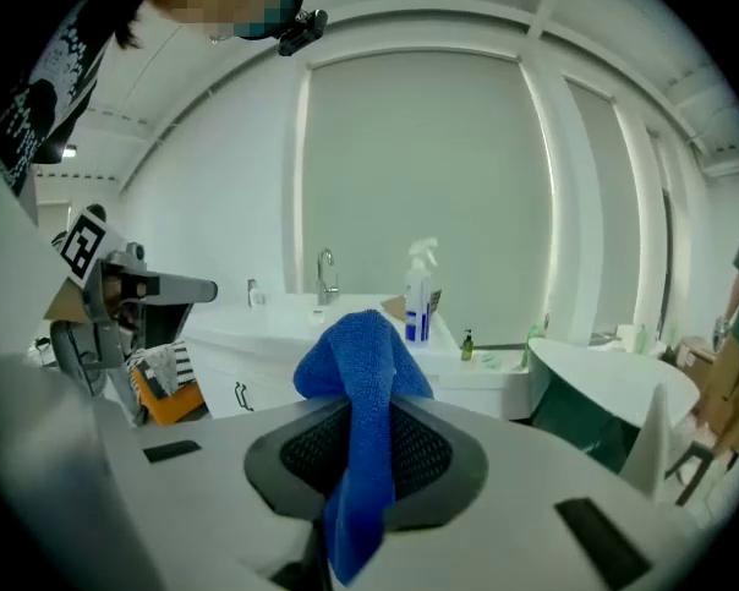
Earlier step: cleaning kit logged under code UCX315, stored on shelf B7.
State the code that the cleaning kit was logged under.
UCX315

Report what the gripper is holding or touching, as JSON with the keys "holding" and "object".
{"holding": true, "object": "blue cloth"}

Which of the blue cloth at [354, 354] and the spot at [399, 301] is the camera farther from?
That would be the spot at [399, 301].

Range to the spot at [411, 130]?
I'd say 84.0 centimeters.

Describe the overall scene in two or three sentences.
This is a bright, mostly white room with tall windows covered by pale blinds. A counter with a sink and faucet runs along the wall, with a spray bottle and a small pump bottle on it, and a white round-edged table stands to the right. Another gripper-like device with a black-and-white marker is on the left, and part of a person shows at the top left.

